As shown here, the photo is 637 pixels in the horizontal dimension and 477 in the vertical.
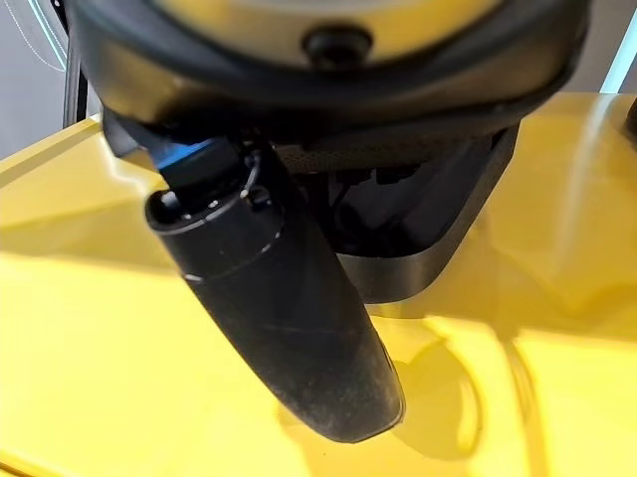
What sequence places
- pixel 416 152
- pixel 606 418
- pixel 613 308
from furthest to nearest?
pixel 613 308, pixel 606 418, pixel 416 152

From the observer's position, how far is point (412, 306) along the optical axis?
0.504ft

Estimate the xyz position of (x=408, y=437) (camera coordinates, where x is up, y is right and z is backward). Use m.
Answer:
(-0.072, 0.035, -0.114)

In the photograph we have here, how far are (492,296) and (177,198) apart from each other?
154 millimetres

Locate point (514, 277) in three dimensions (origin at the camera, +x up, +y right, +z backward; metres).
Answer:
(-0.016, 0.104, -0.159)

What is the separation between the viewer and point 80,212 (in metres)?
0.283

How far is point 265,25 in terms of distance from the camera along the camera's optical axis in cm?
4.0

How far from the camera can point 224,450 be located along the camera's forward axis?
0.120 meters

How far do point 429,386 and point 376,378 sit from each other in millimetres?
69

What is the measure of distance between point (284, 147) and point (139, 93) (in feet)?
0.087

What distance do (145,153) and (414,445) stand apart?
12.7 cm

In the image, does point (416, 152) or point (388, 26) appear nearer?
point (388, 26)

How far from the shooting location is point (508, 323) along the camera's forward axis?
140mm

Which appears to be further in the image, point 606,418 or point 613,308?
point 613,308

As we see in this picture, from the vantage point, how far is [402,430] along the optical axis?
0.116 m

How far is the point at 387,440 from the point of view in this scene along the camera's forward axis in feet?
0.376

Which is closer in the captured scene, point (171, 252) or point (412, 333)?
point (171, 252)

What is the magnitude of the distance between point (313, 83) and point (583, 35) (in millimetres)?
47

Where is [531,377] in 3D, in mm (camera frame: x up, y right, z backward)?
(-53, 87, -122)

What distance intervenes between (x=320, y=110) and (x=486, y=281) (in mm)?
146

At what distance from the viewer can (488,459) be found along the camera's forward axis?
0.347 feet

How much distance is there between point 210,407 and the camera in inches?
5.24

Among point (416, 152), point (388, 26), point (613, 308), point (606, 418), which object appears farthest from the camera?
point (613, 308)
